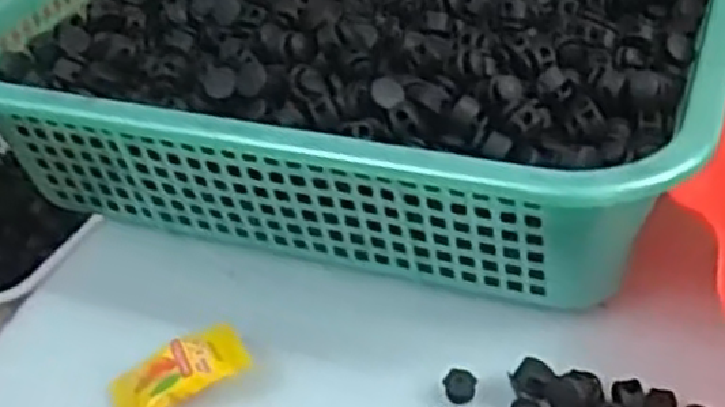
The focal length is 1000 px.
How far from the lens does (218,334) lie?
45.2 centimetres

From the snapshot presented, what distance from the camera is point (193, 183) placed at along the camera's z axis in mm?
489

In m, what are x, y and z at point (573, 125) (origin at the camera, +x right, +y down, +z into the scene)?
(0.091, -0.033, 0.423)

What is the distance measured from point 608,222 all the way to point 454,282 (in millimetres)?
81

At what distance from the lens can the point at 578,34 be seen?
1.581 ft

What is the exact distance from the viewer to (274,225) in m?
0.484

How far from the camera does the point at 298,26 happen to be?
489mm

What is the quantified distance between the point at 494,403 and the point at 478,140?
11.1 centimetres

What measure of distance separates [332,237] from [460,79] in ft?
0.317

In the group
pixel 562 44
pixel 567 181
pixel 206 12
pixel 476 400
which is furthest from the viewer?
pixel 206 12

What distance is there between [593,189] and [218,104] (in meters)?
0.184

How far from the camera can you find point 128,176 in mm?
499

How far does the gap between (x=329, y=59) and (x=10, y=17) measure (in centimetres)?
19.7

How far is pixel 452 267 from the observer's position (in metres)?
0.463

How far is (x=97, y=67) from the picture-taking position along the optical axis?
1.702 feet

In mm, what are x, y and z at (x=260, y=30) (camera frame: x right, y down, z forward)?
(-50, -85, 489)

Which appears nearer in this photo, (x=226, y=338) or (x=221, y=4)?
(x=226, y=338)

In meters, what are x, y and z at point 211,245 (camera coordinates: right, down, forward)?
(-0.078, 0.021, 0.521)

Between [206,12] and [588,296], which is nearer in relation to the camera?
[588,296]

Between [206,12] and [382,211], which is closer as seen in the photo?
[382,211]

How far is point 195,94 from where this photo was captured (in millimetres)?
472

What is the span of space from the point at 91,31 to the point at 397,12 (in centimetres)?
16.8

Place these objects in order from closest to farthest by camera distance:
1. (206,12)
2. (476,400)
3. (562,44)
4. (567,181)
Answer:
(567,181) < (476,400) < (562,44) < (206,12)
